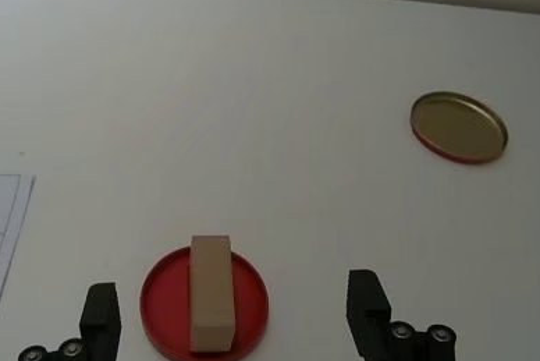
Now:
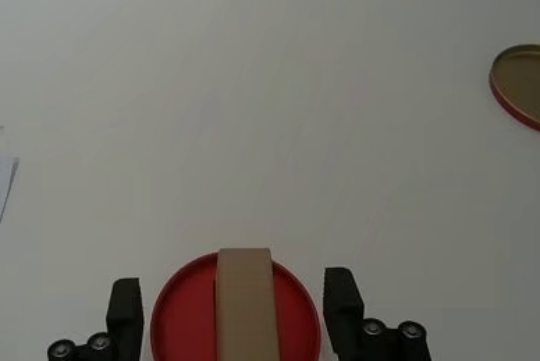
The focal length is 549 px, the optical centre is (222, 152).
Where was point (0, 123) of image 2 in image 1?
[21, 148]
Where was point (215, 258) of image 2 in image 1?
[189, 249]
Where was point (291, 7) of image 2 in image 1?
[253, 60]
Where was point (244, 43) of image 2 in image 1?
[215, 88]
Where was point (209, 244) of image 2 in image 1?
[185, 241]
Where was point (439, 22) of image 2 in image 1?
[371, 73]
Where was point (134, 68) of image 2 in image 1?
[127, 107]
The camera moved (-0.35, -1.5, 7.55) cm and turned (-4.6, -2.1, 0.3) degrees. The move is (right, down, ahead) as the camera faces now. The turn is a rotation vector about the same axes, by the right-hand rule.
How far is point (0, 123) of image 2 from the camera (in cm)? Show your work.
Same point in image 1: (21, 148)
Lens distortion: small
Corrected for the turn = (21, 148) rotated by (4.6, 2.1, -0.3) degrees = (43, 105)
Parallax in x = 43 - 0 = 43 px
Pixels from centre = 43 - 222 = -179 px
Depth = (focal length * move right - pixels from centre * move ahead) / parallax = (549 * (-0.35) - (-179) * 7.55) / 43 = (-192.15 - (-1351.45)) / 43 = 1159.3 / 43 = 27.0 cm
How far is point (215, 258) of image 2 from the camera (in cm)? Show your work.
Same point in image 1: (189, 249)
Lens distortion: small
Corrected for the turn = (189, 249) rotated by (4.6, 2.1, -0.3) degrees = (210, 204)
Parallax in y = 204 - 258 = -54 px
Pixels from centre = 204 - 152 = 52 px
Depth = (focal length * move down - pixels from centre * move ahead) / parallax = (549 * (-1.5) - 52 * 7.55) / (-54) = (-823.5 - 392.6) / (-54) = -1216.1 / (-54) = 22.5 cm
